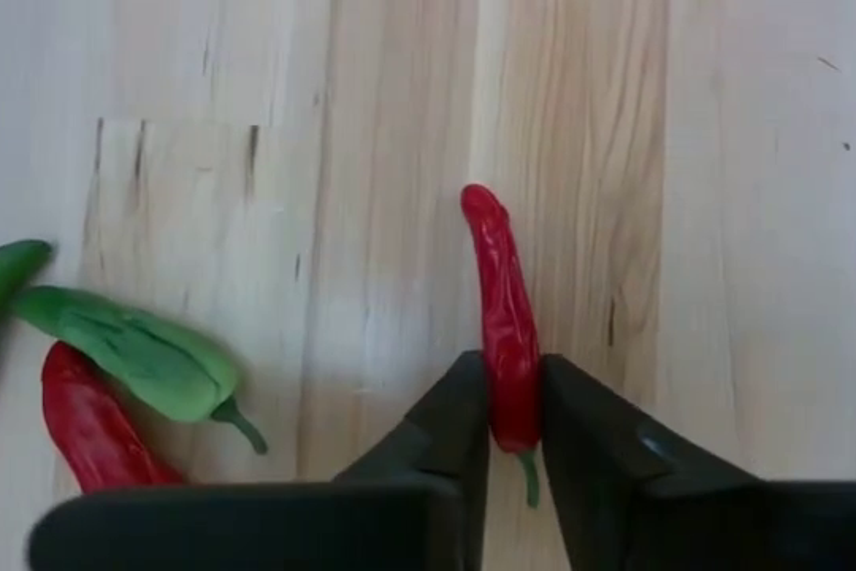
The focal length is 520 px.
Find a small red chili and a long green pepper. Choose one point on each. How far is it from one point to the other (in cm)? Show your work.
Small red chili: at (509, 338), depth ≈ 10.1 cm
Long green pepper: at (173, 367), depth ≈ 10.4 cm
Difference in the image plane ≈ 6.9 cm
Depth difference = 10.4 - 10.1 = 0.3 cm
Straight-line distance = √(difference in the image plane² + depth difference²) = √(6.9² + 0.3²) = 6.9 cm
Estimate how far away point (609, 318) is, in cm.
11.2
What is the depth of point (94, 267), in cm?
11.6
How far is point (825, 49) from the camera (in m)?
0.116
